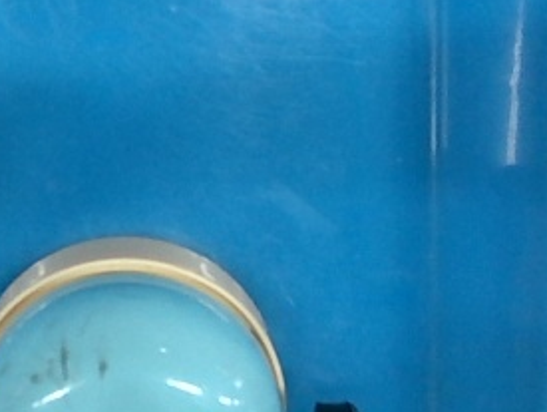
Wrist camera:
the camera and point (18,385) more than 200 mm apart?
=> no
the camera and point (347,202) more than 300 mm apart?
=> no
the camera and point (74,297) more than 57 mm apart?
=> yes
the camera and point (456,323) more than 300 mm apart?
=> no
